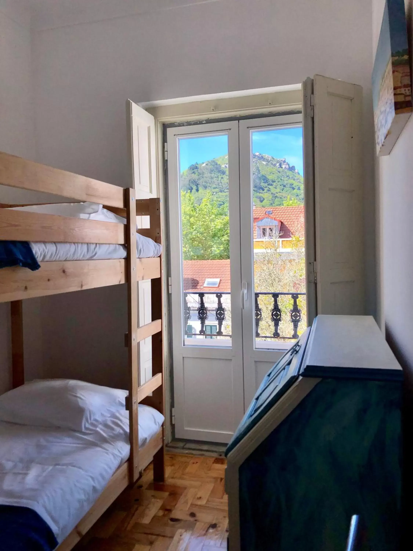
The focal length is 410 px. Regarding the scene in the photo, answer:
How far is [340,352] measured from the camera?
105 centimetres

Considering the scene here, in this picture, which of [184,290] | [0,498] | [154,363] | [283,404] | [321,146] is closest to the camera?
[283,404]

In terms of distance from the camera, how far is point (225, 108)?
278 cm

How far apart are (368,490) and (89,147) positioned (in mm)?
2764

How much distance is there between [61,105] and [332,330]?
2.63 metres

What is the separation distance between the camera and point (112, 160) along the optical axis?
9.56ft

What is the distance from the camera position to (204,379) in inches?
117

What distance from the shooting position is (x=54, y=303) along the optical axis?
308 cm

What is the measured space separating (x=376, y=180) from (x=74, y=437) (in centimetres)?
205

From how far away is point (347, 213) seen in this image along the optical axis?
226 cm

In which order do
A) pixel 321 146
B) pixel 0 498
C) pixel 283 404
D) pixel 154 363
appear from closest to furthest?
pixel 283 404 → pixel 0 498 → pixel 321 146 → pixel 154 363

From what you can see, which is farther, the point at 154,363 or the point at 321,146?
the point at 154,363

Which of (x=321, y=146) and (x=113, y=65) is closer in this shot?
(x=321, y=146)

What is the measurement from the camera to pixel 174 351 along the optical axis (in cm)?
303

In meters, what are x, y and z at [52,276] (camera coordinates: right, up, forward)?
(-0.58, 0.00, 1.54)

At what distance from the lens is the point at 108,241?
74.7 inches

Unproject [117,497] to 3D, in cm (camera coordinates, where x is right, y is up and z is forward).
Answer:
(-52, -128, 238)

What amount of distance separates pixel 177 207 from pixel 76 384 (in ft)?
4.55

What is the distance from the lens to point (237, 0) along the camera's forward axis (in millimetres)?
2602

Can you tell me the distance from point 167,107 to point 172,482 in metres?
2.48

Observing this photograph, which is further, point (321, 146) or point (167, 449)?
point (167, 449)

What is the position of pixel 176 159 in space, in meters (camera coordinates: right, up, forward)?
(-0.22, 0.84, 2.96)

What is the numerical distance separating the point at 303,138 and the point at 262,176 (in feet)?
2.17
